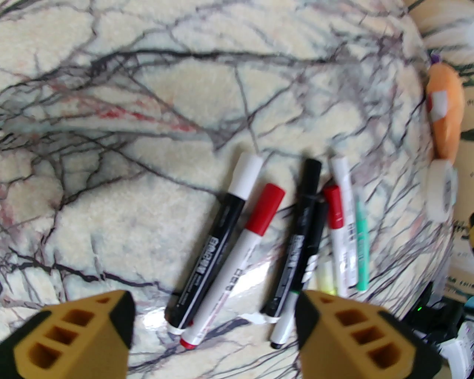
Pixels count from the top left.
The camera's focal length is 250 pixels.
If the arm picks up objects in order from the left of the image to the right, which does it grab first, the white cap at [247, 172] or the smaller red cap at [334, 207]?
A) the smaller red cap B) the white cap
B

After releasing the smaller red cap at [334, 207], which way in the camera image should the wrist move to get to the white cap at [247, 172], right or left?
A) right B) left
B

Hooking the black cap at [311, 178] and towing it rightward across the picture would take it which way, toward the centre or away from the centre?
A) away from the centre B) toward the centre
A

